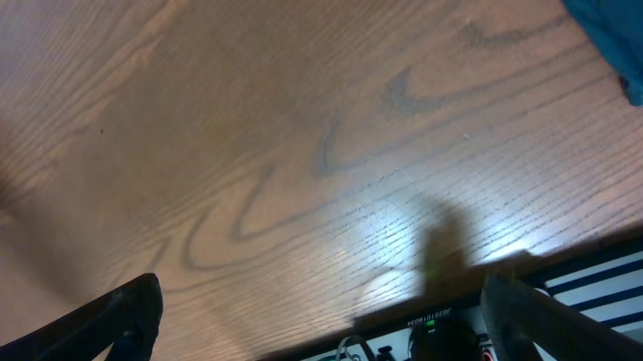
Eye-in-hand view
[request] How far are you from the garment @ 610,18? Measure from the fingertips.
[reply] 26.7 cm
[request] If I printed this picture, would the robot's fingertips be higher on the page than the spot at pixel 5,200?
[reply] no
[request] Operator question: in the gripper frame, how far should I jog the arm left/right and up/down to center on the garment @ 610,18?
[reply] right by 19.2 cm, up by 7.9 cm
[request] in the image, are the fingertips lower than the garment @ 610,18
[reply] yes
